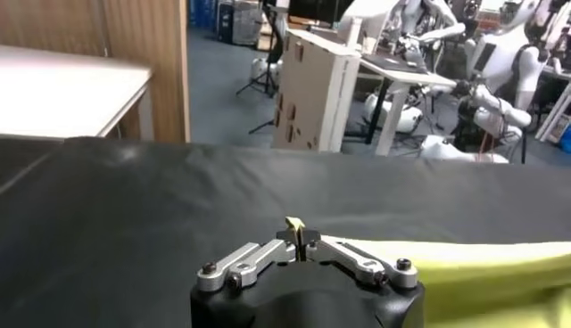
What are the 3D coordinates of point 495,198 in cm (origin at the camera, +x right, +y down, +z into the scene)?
(38.9, 6.1, 54.0)

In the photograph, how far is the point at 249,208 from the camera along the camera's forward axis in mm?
409

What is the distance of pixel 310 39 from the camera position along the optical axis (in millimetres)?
1382

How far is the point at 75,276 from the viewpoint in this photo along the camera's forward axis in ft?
0.921

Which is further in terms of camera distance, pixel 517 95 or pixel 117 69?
pixel 517 95

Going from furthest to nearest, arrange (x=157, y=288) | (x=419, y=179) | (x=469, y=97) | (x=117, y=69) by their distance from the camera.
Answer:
(x=469, y=97), (x=117, y=69), (x=419, y=179), (x=157, y=288)

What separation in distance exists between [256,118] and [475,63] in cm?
181.6

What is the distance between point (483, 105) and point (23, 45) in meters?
2.143

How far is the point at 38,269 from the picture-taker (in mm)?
281

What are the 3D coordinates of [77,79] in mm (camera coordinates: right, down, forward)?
(-557, -227, 773)

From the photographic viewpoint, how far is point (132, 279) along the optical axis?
28.8 centimetres

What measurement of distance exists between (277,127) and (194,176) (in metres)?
1.513

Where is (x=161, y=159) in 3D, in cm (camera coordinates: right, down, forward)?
(-20.3, -0.8, 47.7)

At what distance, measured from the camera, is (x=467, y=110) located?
6.858ft

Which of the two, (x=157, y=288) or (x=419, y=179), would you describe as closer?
(x=157, y=288)

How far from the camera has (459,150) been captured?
7.037 ft

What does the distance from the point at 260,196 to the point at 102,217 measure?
0.204 metres

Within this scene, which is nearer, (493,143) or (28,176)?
(28,176)

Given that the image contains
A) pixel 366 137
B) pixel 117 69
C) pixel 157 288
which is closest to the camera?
pixel 157 288

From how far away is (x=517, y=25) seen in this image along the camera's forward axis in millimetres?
1750

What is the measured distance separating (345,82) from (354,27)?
0.801m

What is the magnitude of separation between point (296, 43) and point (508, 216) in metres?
1.275

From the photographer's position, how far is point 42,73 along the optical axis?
76.9 centimetres
